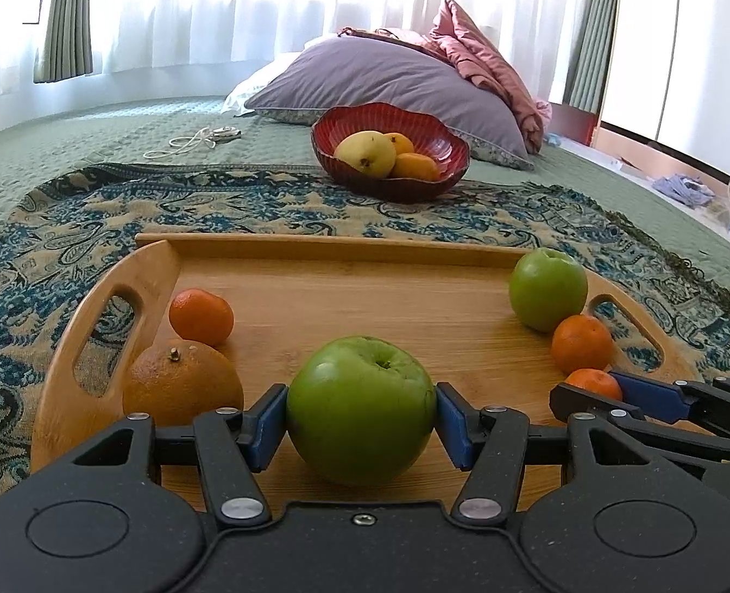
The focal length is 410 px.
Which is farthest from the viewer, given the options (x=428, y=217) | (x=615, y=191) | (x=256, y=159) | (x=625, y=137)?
(x=625, y=137)

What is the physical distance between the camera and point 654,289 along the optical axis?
0.360 meters

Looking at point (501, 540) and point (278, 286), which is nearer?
point (501, 540)

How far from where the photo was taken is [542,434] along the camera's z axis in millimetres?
93

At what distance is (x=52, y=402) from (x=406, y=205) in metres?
0.425

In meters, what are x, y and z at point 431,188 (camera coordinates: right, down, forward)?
(0.081, -0.131, 0.477)

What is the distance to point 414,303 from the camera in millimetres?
278

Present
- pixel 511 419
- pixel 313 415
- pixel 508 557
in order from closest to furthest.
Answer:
pixel 508 557, pixel 511 419, pixel 313 415

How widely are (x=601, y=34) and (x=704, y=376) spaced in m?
1.760

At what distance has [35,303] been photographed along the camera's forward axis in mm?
223

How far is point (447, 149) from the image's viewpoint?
543 mm

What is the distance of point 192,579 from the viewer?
0.042m

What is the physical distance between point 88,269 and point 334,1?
4.758 ft

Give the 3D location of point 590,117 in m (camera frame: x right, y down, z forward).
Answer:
(1.037, -0.821, 1.519)

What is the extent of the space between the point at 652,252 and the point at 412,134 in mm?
398

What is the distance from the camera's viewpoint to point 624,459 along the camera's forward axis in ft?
0.242

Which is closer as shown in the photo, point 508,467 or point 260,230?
point 508,467

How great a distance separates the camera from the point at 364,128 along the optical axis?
0.562 metres

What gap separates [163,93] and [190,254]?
57.60 inches

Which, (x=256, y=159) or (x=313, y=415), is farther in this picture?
(x=256, y=159)

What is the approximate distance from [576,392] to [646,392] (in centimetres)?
4.2

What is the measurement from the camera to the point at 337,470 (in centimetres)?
12.5

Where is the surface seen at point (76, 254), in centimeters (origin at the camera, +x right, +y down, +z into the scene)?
(-24.7, -3.5, 28.2)
